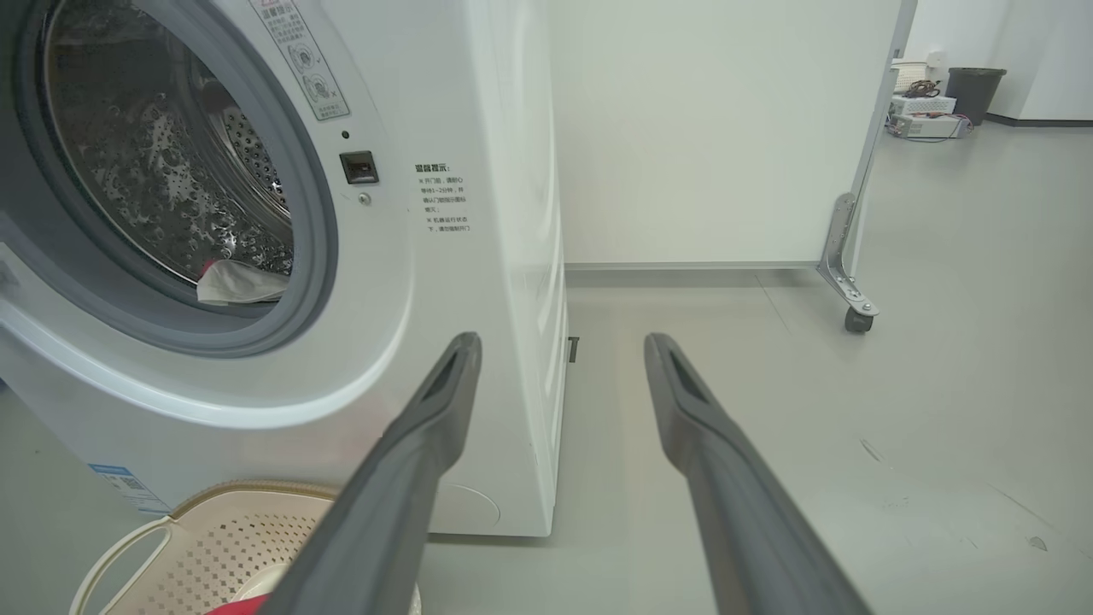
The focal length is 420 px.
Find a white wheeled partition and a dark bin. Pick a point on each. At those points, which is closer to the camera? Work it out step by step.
White wheeled partition: at (846, 289), depth ≈ 81.0 cm
Dark bin: at (973, 90), depth ≈ 198.8 cm
Compare the depths: 81.0 < 198.8
Closer: white wheeled partition
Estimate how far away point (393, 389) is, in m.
0.350
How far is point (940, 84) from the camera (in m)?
2.038
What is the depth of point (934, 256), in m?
0.988
